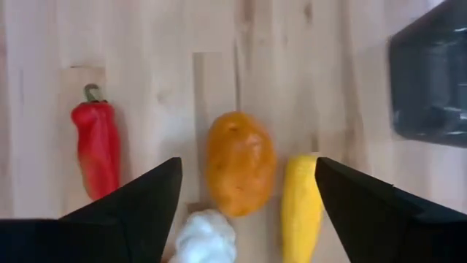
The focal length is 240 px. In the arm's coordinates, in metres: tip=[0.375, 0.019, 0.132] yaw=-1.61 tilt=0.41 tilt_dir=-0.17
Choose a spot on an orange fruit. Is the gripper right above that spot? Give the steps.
Orange fruit: at (241, 172)
Going straight down, the gripper lands at: (239, 157)
Offset right in the picture ≈ 0.001 m
Offset up in the picture ≈ -0.011 m
Picture right, in the arm's axes = (cos(yaw), sin(yaw)) = (cos(-1.61), sin(-1.61)) = (-0.039, -0.999)
Picture up, in the arm's axes = (-sin(yaw), cos(yaw)) = (0.999, -0.039)
Move = offset right · picture right + offset up · picture up = 0.001 · (-0.039, -0.999) + (-0.011) · (0.999, -0.039) = (-0.011, -0.001) m
Goal = tip + move = (0.375, 0.019) + (-0.011, -0.001) = (0.364, 0.018) m
Distance to move = √((-0.011)² + (-0.001)²) = 0.011 m
Lined up (within 0.02 m)? 0.011 < 0.02, so yes
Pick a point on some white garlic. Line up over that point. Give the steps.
White garlic: at (205, 234)
Going straight down, the gripper lands at: (239, 157)
Offset right in the picture ≈ -0.028 m
Offset up in the picture ≈ -0.066 m
Picture right, in the arm's axes = (cos(yaw), sin(yaw)) = (cos(-1.61), sin(-1.61)) = (-0.039, -0.999)
Picture up, in the arm's axes = (-sin(yaw), cos(yaw)) = (0.999, -0.039)
Move = offset right · picture right + offset up · picture up = -0.028 · (-0.039, -0.999) + (-0.066) · (0.999, -0.039) = (-0.065, 0.031) m
Goal = tip + move = (0.375, 0.019) + (-0.065, 0.031) = (0.310, 0.050) m
Distance to move = √((-0.065)² + 0.031²) = 0.072 m
Lined up already (within 0.02 m)? 0.072 ≥ 0.02, so no
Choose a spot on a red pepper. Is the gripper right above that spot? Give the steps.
Red pepper: at (97, 147)
Going straight down, the gripper lands at: (239, 157)
Offset right in the picture ≈ -0.121 m
Offset up in the picture ≈ 0.008 m
Picture right, in the arm's axes = (cos(yaw), sin(yaw)) = (cos(-1.61), sin(-1.61)) = (-0.039, -0.999)
Picture up, in the arm's axes = (-sin(yaw), cos(yaw)) = (0.999, -0.039)
Move = offset right · picture right + offset up · picture up = -0.121 · (-0.039, -0.999) + 0.008 · (0.999, -0.039) = (0.013, 0.121) m
Goal = tip + move = (0.375, 0.019) + (0.013, 0.121) = (0.388, 0.140) m
Distance to move = √(0.013² + 0.121²) = 0.122 m
Lined up (within 0.02 m)? 0.122 ≥ 0.02, so no
